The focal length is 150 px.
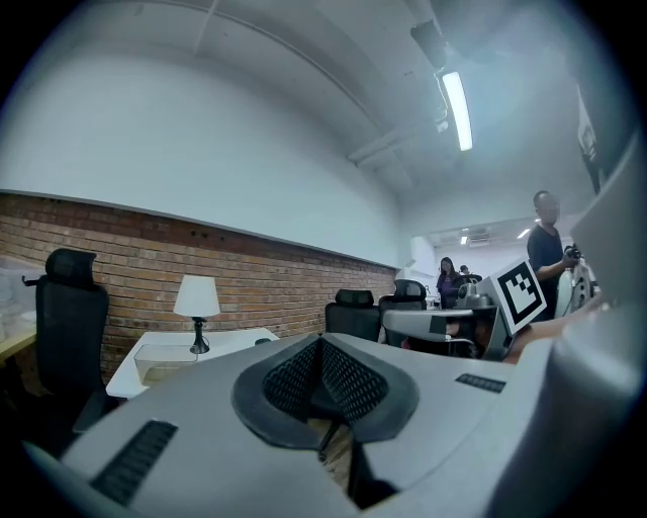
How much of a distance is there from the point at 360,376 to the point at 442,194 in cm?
368.4

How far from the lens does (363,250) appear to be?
1886mm

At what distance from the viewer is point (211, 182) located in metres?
0.77

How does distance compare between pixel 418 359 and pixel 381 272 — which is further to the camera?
pixel 381 272

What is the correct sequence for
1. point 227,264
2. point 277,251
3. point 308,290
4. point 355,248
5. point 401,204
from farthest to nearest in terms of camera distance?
point 401,204, point 355,248, point 308,290, point 277,251, point 227,264

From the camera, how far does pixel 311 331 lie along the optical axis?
1388mm

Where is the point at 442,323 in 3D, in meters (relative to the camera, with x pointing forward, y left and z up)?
(0.124, -0.122, -0.065)

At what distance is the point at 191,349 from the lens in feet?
1.75

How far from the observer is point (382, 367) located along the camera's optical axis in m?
0.06

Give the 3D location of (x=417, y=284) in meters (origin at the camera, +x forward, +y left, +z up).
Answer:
(1.193, -0.830, -0.219)

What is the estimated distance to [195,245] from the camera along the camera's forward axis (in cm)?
80.6

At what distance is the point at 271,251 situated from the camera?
1.18m

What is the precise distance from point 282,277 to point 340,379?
47.34 inches

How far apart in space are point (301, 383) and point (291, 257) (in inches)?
49.60

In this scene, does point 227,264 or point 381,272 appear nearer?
point 227,264

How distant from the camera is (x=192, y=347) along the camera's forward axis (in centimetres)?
54.3

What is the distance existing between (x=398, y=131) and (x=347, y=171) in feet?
2.75

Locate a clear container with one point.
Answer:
[165, 361]
